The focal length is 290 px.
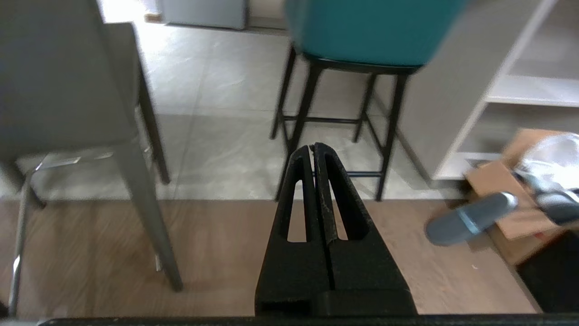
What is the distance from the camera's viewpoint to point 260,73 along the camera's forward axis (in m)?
1.788

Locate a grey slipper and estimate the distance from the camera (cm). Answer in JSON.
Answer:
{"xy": [470, 217], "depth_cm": 96.4}

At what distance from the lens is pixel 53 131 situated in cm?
38.9

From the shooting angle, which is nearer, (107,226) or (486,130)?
(107,226)

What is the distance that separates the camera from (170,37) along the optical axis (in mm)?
2008

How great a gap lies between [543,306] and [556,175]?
1.379 feet

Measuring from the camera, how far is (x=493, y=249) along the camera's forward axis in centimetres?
103.0

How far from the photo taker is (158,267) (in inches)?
33.22

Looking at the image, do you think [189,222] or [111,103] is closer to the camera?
[111,103]

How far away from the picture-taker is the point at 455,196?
119.9 cm

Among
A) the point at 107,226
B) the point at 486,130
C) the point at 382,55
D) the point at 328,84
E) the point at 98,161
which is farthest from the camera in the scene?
the point at 328,84

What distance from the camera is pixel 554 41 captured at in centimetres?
112.9

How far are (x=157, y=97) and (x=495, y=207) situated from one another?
4.960 feet

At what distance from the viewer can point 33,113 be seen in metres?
0.365

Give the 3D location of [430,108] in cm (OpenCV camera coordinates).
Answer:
(54.0, -21.3, 113.0)

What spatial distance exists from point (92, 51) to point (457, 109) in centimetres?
102.1

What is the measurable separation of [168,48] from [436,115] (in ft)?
5.438

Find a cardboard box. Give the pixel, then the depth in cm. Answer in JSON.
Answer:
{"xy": [524, 221], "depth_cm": 89.1}

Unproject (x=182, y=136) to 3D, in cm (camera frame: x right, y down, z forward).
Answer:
(-47.2, -11.7, 127.1)
